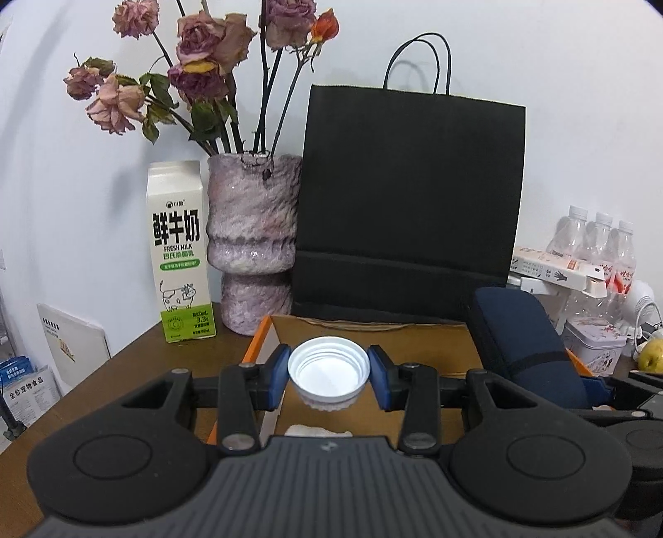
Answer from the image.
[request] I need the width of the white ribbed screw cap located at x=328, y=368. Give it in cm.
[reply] Close to 3.4 cm.
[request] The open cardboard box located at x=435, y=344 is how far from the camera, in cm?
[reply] I'd estimate 32.4 cm.
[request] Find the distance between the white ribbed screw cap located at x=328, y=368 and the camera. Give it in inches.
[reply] It's about 5.1 in away.
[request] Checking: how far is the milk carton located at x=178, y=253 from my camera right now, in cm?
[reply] Looks like 34.3 cm.
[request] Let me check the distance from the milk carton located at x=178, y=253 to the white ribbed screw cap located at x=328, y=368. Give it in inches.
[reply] Roughly 11.4 in in a straight line.
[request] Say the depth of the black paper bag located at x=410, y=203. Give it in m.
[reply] The depth is 0.322 m.
